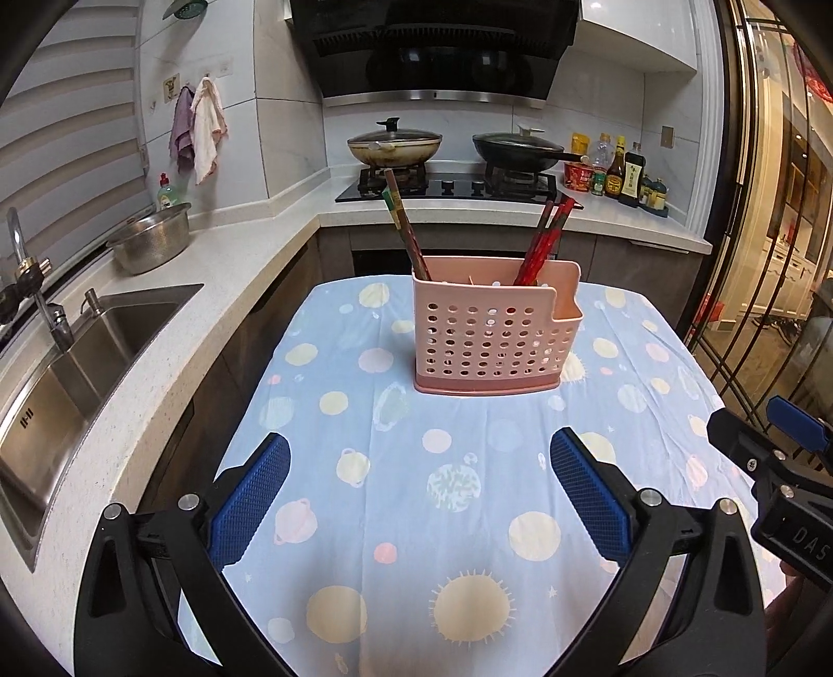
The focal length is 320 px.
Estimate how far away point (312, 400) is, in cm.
35.9
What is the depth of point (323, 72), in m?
0.843
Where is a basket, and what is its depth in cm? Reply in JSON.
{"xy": [484, 339], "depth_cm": 32.0}
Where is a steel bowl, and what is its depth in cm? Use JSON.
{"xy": [151, 240], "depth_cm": 55.2}
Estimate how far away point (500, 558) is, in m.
0.219
